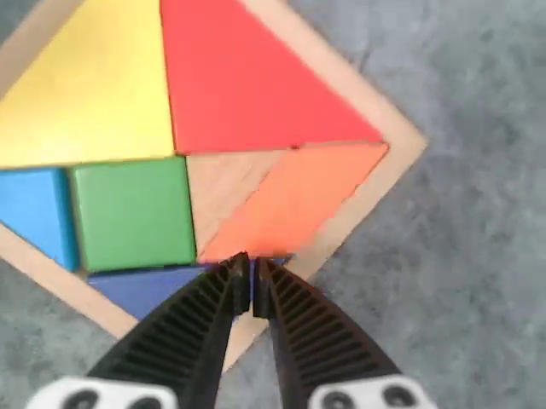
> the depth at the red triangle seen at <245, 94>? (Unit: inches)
4.8 in.
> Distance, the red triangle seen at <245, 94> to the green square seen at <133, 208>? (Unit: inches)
2.0 in.
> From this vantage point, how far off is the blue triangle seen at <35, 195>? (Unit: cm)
12.1 cm.
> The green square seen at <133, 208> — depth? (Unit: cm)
12.3 cm.
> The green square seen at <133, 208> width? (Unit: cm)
3.6 cm.
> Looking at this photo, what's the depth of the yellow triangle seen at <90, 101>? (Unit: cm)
11.8 cm.
